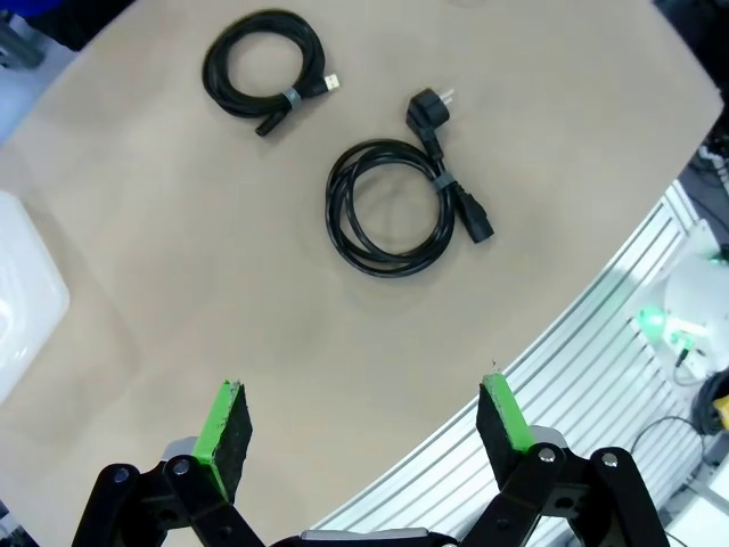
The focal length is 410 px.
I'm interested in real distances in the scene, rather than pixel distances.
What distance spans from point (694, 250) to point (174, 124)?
78.1cm

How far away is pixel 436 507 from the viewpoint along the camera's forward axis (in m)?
0.553

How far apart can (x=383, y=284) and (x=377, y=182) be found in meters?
0.096

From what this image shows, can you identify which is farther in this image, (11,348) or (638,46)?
(638,46)

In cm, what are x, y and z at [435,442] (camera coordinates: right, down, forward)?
(10.3, 22.4, 54.6)

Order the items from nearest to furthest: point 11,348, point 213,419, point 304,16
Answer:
1. point 213,419
2. point 11,348
3. point 304,16

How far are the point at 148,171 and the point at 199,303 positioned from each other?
147mm

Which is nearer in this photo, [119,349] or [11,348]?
[11,348]

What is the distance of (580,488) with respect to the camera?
0.084 metres

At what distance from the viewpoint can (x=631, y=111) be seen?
15.31 inches

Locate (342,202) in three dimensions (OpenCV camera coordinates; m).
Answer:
(-0.018, -0.075, 0.377)

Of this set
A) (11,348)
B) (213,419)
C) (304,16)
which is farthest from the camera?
(304,16)

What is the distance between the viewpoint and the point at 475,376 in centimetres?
39.4

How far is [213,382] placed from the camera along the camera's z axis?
1.263 ft

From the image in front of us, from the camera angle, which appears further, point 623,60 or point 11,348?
point 623,60

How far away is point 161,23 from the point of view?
0.366 meters

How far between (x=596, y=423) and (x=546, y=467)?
59.6cm

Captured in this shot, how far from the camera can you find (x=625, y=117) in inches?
15.31

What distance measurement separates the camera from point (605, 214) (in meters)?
0.392

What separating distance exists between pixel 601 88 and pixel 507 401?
17.40 inches

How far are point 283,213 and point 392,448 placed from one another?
25.5 centimetres

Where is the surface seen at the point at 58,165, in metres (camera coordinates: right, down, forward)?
(-0.347, -0.134, 0.369)

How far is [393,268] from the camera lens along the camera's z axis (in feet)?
1.267
